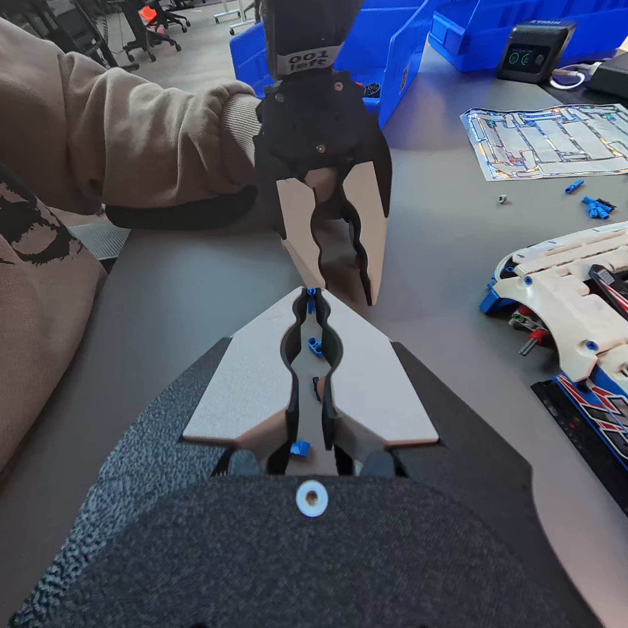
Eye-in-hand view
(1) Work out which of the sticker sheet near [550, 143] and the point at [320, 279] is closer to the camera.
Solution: The point at [320, 279]
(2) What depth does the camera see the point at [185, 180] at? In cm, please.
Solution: 27.5 centimetres
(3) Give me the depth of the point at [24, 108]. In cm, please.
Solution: 23.4 centimetres
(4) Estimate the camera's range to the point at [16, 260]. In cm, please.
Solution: 19.6 centimetres
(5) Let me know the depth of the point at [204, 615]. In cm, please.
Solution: 3.7 centimetres
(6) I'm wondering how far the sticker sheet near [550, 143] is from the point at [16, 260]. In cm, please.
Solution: 54.9 centimetres
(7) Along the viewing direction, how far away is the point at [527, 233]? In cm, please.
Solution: 24.5 centimetres
